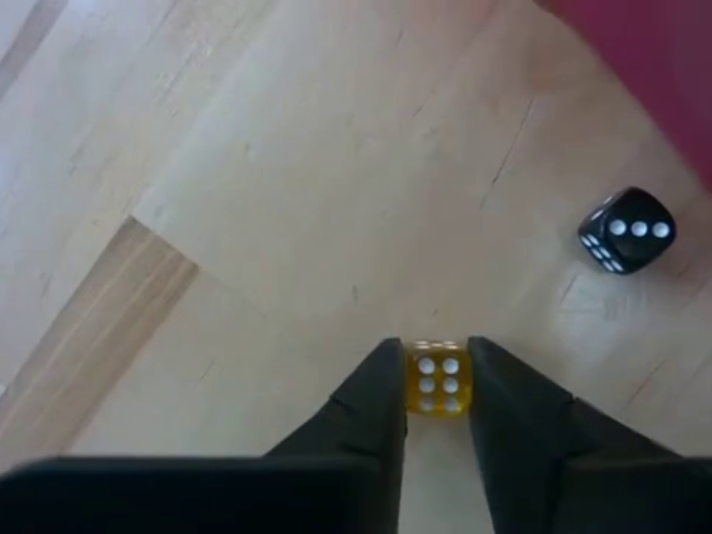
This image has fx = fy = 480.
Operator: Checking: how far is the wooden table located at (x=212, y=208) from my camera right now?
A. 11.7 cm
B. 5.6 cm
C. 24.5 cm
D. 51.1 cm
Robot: A. 11.7 cm
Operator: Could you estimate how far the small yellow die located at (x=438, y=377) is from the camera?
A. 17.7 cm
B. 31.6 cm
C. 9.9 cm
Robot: C. 9.9 cm
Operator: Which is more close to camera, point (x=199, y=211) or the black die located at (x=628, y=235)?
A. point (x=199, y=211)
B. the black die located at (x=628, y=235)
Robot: B. the black die located at (x=628, y=235)
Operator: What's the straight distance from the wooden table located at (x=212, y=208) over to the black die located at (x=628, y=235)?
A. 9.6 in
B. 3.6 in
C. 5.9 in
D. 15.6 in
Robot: B. 3.6 in
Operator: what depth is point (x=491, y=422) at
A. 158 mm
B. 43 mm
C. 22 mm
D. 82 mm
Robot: D. 82 mm
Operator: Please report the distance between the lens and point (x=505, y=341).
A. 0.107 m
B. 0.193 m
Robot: A. 0.107 m
